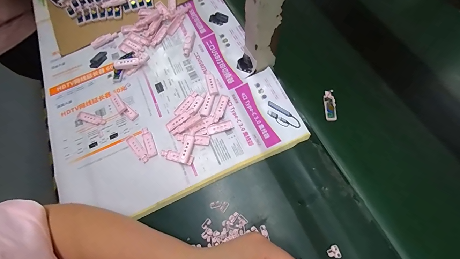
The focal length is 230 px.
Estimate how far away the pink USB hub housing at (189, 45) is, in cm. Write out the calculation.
Endpoints: (193, 31), (186, 57)
Actual size ≈ 5.2 cm
Apparent size = √((193 - 186)² + (57 - 31)²) = 27 px
Depth = focal length × actual size / apparent size = 230 × 5.2 / 27 = 44.3 cm
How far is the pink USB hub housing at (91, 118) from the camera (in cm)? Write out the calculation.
Endpoints: (77, 115), (106, 122)
Actual size ≈ 5.1 cm
Apparent size = √((106 - 77)² + (122 - 115)²) = 30 px
Depth = focal length × actual size / apparent size = 230 × 5.1 / 30 = 39.1 cm
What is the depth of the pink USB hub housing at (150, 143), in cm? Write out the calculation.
Endpoints: (144, 128), (153, 156)
Actual size ≈ 4.8 cm
Apparent size = √((153 - 144)² + (156 - 128)²) = 29 px
Depth = focal length × actual size / apparent size = 230 × 4.8 / 29 = 38.1 cm
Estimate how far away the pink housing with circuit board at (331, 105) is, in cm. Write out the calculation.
Endpoints: (328, 90), (332, 121)
Actual size ≈ 5.1 cm
Apparent size = √((332 - 328)² + (121 - 90)²) = 31 px
Depth = focal length × actual size / apparent size = 230 × 5.1 / 31 = 37.8 cm
